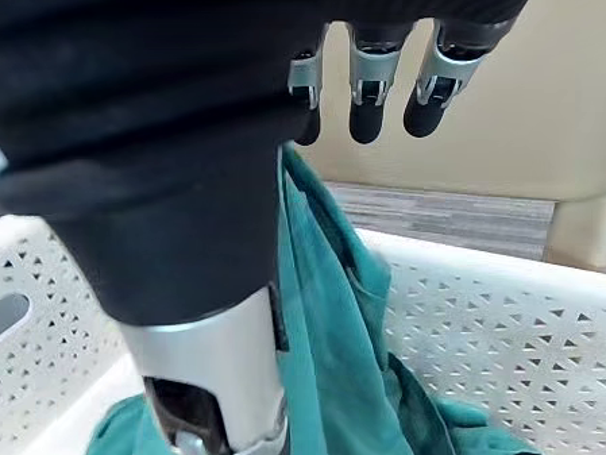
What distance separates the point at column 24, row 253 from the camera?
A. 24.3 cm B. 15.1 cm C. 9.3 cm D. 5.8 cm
A
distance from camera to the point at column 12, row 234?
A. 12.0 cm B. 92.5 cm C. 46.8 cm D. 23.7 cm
D
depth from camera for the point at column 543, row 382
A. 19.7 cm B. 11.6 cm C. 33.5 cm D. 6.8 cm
A
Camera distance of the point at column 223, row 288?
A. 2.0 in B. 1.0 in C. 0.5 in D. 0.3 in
A
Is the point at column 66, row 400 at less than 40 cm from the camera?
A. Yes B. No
A
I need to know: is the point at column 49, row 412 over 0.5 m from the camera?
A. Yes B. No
B
